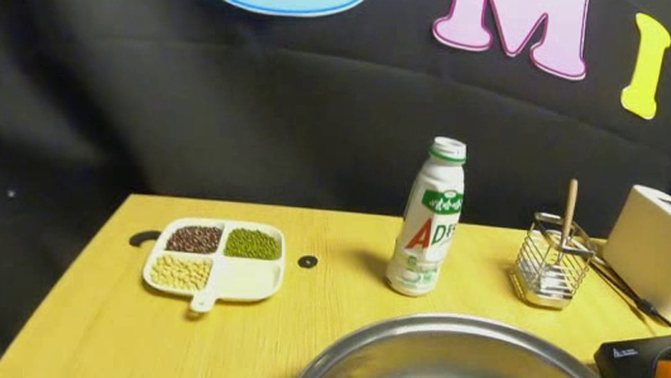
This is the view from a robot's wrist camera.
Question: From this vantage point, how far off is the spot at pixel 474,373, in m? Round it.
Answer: Close to 0.32 meters.

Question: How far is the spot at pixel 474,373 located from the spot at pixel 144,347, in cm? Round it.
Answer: Estimated: 31 centimeters.

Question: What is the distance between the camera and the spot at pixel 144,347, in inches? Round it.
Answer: It's about 13 inches away.

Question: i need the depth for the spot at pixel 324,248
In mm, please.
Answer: I'd say 557 millimeters.

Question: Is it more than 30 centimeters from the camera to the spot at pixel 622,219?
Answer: Yep

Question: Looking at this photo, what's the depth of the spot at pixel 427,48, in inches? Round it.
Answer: I'd say 26 inches.

